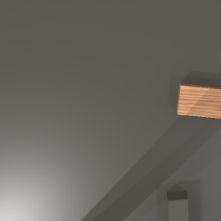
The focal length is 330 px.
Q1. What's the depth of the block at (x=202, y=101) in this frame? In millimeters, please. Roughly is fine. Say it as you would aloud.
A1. Four hundred fifteen millimetres

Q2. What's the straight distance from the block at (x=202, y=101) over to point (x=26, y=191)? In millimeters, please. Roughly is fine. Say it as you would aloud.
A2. Two hundred eighty-two millimetres

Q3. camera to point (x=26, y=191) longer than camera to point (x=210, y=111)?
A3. Yes

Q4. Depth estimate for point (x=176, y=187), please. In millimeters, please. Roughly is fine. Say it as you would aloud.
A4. Four hundred sixty-six millimetres

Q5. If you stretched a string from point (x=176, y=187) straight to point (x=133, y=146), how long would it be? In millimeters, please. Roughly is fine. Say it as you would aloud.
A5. Eighty-eight millimetres

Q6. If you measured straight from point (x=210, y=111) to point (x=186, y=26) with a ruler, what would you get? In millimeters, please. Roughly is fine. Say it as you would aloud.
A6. One hundred seventeen millimetres

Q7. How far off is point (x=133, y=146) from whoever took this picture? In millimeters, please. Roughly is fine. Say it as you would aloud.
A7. Four hundred sixty-three millimetres

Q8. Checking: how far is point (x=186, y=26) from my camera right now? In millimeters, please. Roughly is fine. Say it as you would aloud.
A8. Four hundred twenty-one millimetres

